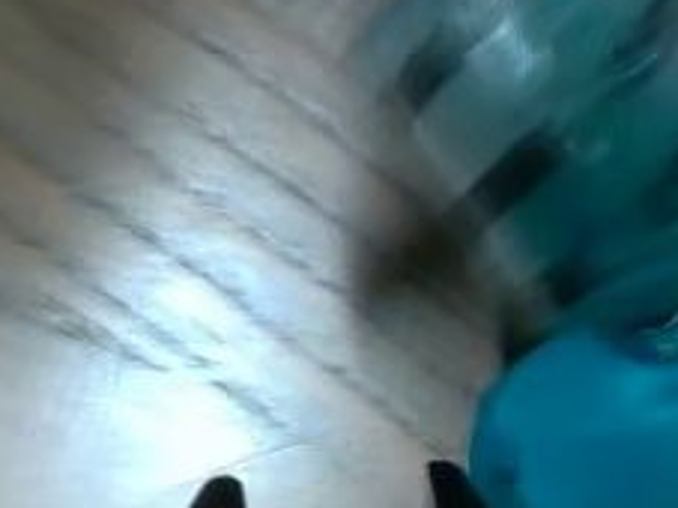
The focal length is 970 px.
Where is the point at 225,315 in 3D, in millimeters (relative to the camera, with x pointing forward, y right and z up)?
(120, -14, -7)

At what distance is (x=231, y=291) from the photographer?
0.390 feet

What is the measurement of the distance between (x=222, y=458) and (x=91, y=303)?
0.087 ft

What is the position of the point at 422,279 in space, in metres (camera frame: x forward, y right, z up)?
(0.115, 0.010, -0.003)

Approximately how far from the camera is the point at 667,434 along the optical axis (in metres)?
0.11

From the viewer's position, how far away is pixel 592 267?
10.7 centimetres

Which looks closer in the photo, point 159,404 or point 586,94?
point 586,94

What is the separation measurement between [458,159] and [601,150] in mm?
15

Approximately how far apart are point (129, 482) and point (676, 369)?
71 millimetres

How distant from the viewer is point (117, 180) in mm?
116

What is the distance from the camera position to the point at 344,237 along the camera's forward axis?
11.5cm

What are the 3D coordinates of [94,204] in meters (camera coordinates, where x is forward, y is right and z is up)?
(0.118, -0.030, 0.006)

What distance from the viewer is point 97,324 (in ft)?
0.40

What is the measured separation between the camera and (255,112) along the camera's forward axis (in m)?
0.11

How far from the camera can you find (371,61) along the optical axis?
107mm

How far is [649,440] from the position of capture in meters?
0.11
